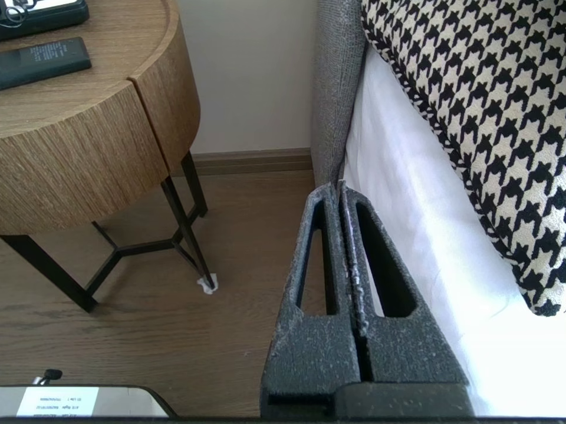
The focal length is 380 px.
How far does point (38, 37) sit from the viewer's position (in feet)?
1.581

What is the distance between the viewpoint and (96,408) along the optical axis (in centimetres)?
52.3

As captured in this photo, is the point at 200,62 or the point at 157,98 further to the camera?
the point at 200,62

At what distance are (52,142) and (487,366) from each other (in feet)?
1.505

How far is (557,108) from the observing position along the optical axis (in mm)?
245

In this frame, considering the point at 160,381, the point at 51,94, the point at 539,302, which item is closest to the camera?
the point at 539,302

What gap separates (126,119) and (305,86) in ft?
1.971

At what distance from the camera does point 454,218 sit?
294 mm

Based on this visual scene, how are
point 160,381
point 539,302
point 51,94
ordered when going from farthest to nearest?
1. point 160,381
2. point 51,94
3. point 539,302

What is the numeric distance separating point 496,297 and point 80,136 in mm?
438

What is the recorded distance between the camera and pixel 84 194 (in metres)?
0.489

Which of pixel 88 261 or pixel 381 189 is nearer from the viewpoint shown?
pixel 381 189

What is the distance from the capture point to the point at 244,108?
3.336 feet

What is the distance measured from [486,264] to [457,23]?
0.662ft

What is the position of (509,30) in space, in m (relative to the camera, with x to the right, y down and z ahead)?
(0.174, -0.140, 0.282)

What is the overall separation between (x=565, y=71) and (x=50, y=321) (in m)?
1.047

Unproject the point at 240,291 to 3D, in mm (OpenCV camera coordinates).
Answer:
(-104, 198, 949)

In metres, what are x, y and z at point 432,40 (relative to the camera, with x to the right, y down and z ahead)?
(0.131, -0.150, 0.325)

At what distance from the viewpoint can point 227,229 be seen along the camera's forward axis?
1049 mm

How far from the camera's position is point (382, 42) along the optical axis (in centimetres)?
39.4

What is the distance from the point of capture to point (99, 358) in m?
0.871

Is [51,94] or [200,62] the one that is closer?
[51,94]

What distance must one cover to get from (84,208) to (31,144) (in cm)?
12.1
